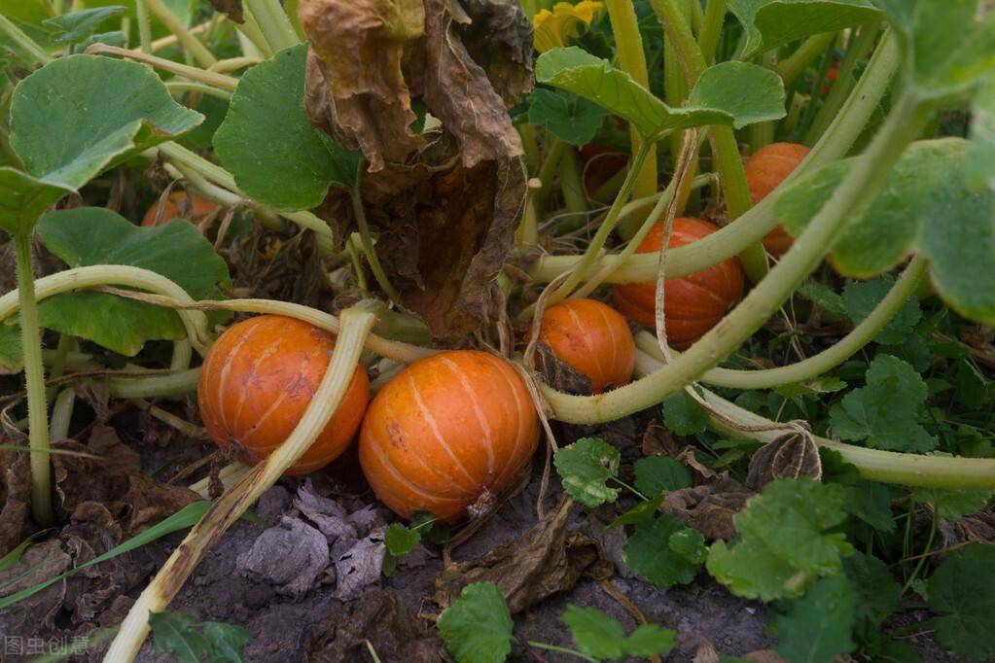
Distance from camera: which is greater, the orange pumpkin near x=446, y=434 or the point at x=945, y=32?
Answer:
The orange pumpkin near x=446, y=434.
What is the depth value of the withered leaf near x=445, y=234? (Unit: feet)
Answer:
4.7 feet.
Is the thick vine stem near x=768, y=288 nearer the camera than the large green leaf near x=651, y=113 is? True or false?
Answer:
True.
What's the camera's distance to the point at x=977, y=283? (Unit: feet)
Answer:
3.2 feet.
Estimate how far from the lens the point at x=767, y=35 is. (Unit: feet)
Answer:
4.4 feet.
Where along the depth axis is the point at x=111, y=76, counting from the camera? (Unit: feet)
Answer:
4.2 feet.
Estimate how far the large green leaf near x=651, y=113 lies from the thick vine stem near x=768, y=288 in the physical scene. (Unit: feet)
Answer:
0.8 feet.
